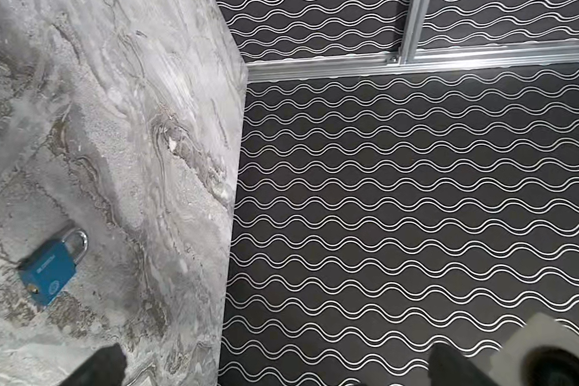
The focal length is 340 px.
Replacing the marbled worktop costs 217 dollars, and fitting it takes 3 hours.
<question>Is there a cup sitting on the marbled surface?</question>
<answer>No, there isn't.</answer>
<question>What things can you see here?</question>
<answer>A blue padlock on a grey marbled surface, a dark surface with white wavy lines, a metal rail, and parts of the gripper at the bottom edge.</answer>
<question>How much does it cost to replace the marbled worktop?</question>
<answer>217 dollars</answer>
<question>Is the blue padlock near [52, 262] left or right of the robot hand?</question>
<answer>Left</answer>
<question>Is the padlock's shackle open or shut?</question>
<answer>The shackle looks shut.</answer>
